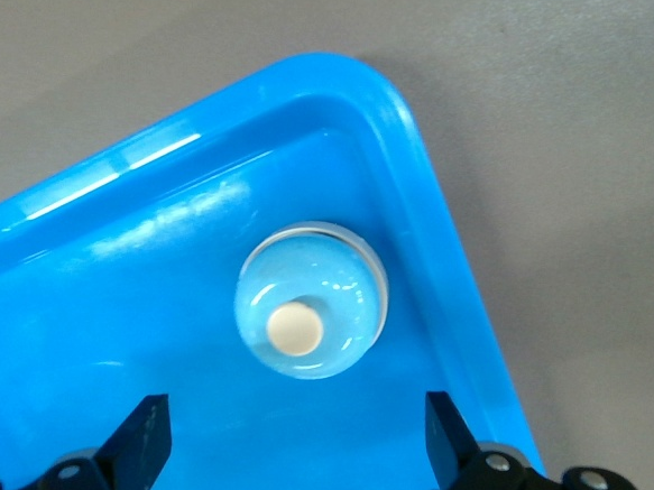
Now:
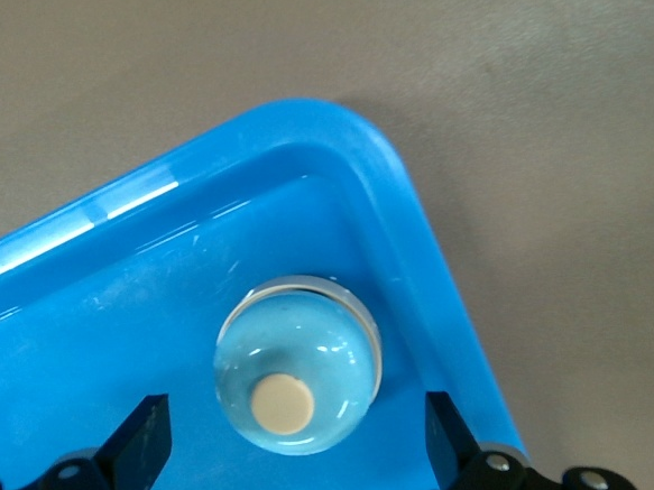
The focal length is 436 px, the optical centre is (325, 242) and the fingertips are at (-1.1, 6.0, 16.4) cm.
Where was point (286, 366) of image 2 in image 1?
[300, 297]
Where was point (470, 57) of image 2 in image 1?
[485, 17]
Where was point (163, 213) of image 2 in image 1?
[187, 162]
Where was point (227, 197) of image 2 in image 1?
[249, 147]
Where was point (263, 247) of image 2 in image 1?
[283, 194]
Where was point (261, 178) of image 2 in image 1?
[282, 129]
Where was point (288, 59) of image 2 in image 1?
[313, 18]
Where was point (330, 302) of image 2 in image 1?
[343, 245]
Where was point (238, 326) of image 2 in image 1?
[258, 262]
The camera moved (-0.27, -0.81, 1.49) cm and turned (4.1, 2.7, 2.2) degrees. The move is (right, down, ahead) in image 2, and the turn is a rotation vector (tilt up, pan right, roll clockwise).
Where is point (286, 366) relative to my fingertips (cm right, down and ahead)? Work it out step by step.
Match in image 1: (300, 297)
Lens distortion: small
Without the rotation = (300, 297) rotated by (-4.1, -2.7, -2.2) degrees = (282, 331)
Disparity in y = 331 - 366 = -35 px
Pixels from centre = 331 - 242 = 89 px
Depth = (focal length * move down - pixels from centre * move ahead) / disparity = (436 * (-0.81) - 89 * 1.49) / (-35) = (-353.16 - 132.61) / (-35) = -485.77 / (-35) = 13.9 cm
Right of the camera = (x - centre x) * depth / focal length = (286 - 325) * 13.9 / 436 = -1.2 cm
Down from the camera = (y - centre y) * depth / focal length = (366 - 242) * 13.9 / 436 = 4.0 cm
Offset = (right, down, depth) - fingertips = (-1.2, 4.0, 13.9) - (-1.1, 6.0, 16.4) = (-0.1, -2.0, -2.5) cm
Between the fingers? no
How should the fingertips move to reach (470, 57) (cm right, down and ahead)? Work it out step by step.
Match in image 1: (485, 17)
Lens distortion: small
Without the rotation = (485, 17) rotated by (-4.1, -2.7, -2.2) degrees = (449, 53)
Disparity in x = 449 - 470 = -21 px
Pixels from centre = 449 - 325 = 124 px
Depth = (focal length * move right - pixels from centre * move ahead) / disparity = (436 * (-0.27) - 124 * 1.49) / (-21) = (-117.72 - 184.76) / (-21) = -302.48 / (-21) = 14.4 cm
Right of the camera = (x - centre x) * depth / focal length = (470 - 325) * 14.4 / 436 = 4.8 cm
Down from the camera = (y - centre y) * depth / focal length = (57 - 242) * 14.4 / 436 = -6.1 cm
Offset = (right, down, depth) - fingertips = (4.8, -6.1, 14.4) - (-1.1, 6.0, 16.4) = (5.9, -12.1, -2.0) cm
Between the fingers? no
